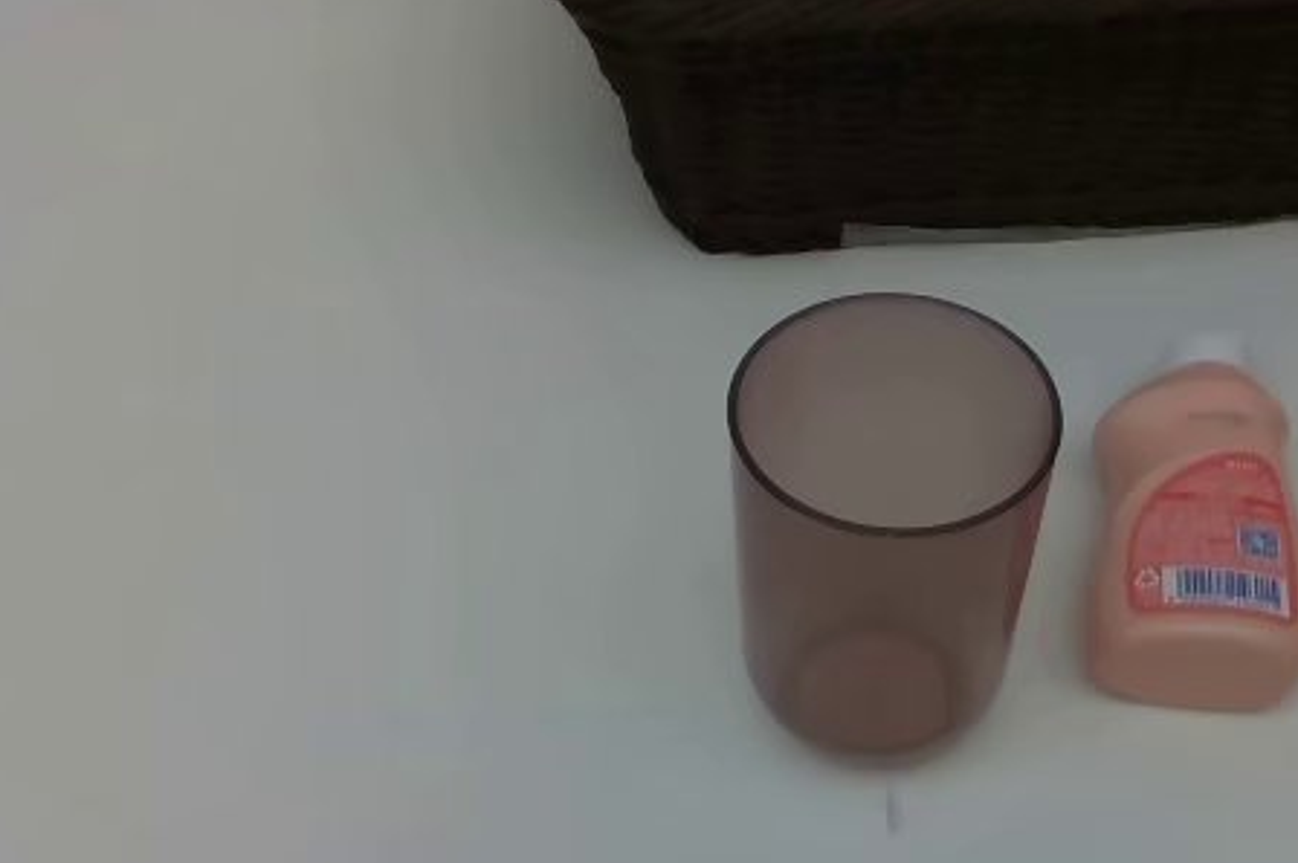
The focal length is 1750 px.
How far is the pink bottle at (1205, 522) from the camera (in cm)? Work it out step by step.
True span ≈ 4.6 cm
Edge pixels: (1110, 518), (1295, 527)
Apparent span = sqrt((1295 - 1110)^2 + (527 - 518)^2) = 185 px
Depth = focal length * true span / apparent span = 1750 * 4.6 / 185 = 43.5 cm
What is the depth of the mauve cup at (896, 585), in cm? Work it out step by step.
True span ≈ 10.7 cm
Edge pixels: (896, 296), (896, 757)
Apparent span = 757 - 296 = 461 px
Depth = focal length * true span / apparent span = 1750 * 10.7 / 461 = 40.6 cm
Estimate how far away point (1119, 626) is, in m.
0.420
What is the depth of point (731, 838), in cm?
40.8
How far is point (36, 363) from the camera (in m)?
0.484
